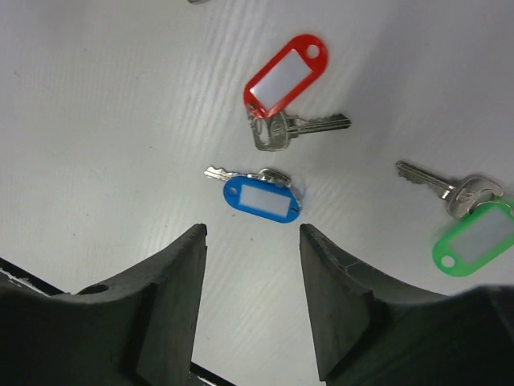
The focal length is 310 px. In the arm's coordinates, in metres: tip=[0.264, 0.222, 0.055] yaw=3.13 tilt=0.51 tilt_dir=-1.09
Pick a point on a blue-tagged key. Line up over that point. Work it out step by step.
Blue-tagged key: pixel (267, 195)
Spot straight below the gripper: (271, 192)
Offset right in the image ≈ -0.004 m
Offset up in the image ≈ -0.003 m
Image right, in the arm's axes = (cos(yaw), sin(yaw)) = (cos(3.13), sin(3.13)) = (-1.000, 0.012)
Image up, in the arm's axes = (-sin(yaw), cos(yaw)) = (-0.012, -1.000)
Move = offset right × image right + offset up × image up = -0.004 × (-1.000, 0.012) + (-0.003) × (-0.012, -1.000) = (0.004, 0.003) m
Target = tip + move = (0.264, 0.222) + (0.004, 0.003) = (0.268, 0.225) m
Length of the move = √(0.004² + 0.003²) = 0.005 m
Lined up before the move (within 0.02 m)? 0.005 < 0.02, so yes
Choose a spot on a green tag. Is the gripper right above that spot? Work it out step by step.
Green tag: pixel (483, 235)
Spot straight below the gripper: (271, 192)
Offset right in the image ≈ 0.111 m
Offset up in the image ≈ -0.008 m
Image right, in the arm's axes = (cos(yaw), sin(yaw)) = (cos(3.13), sin(3.13)) = (-1.000, 0.012)
Image up, in the arm's axes = (-sin(yaw), cos(yaw)) = (-0.012, -1.000)
Move = offset right × image right + offset up × image up = 0.111 × (-1.000, 0.012) + (-0.008) × (-0.012, -1.000) = (-0.111, 0.009) m
Target = tip + move = (0.264, 0.222) + (-0.111, 0.009) = (0.153, 0.231) m
Length of the move = √((-0.111)² + 0.009²) = 0.111 m
Lined up (within 0.02 m)? 0.111 ≥ 0.02, so no
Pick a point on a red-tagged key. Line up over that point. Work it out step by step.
Red-tagged key: pixel (300, 62)
Spot straight below the gripper: (271, 192)
Offset right in the image ≈ 0.013 m
Offset up in the image ≈ 0.072 m
Image right, in the arm's axes = (cos(yaw), sin(yaw)) = (cos(3.13), sin(3.13)) = (-1.000, 0.012)
Image up, in the arm's axes = (-sin(yaw), cos(yaw)) = (-0.012, -1.000)
Move = offset right × image right + offset up × image up = 0.013 × (-1.000, 0.012) + 0.072 × (-0.012, -1.000) = (-0.014, -0.072) m
Target = tip + move = (0.264, 0.222) + (-0.014, -0.072) = (0.250, 0.150) m
Length of the move = √((-0.014)² + (-0.072)²) = 0.073 m
Lined up before the move (within 0.02 m)? 0.073 ≥ 0.02, so no
